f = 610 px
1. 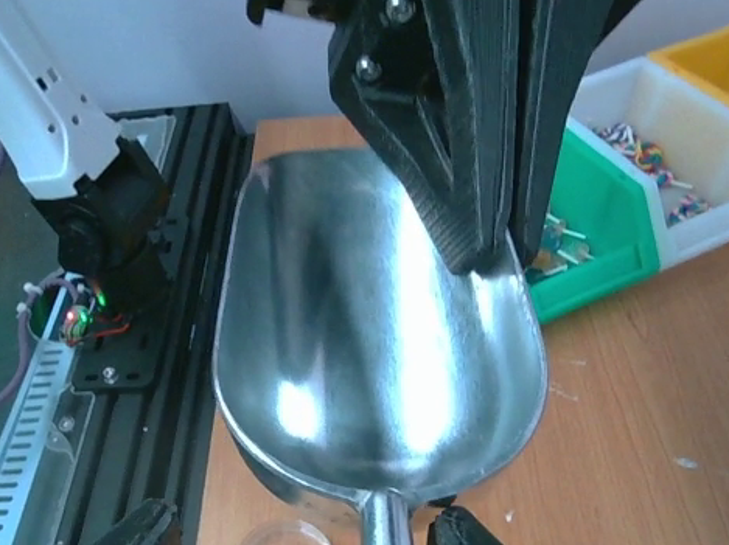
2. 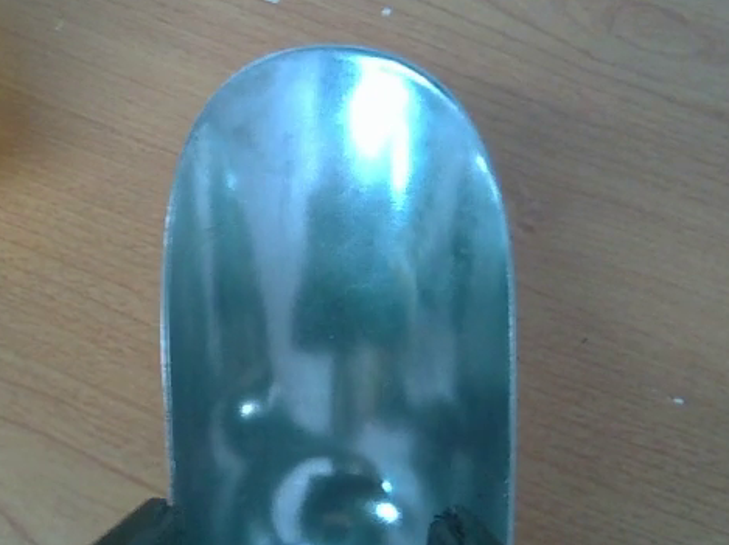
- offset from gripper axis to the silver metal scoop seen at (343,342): right: 0 inches / up: 1 inch
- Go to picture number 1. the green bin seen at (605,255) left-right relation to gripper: right
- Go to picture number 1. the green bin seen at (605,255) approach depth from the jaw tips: 14 inches
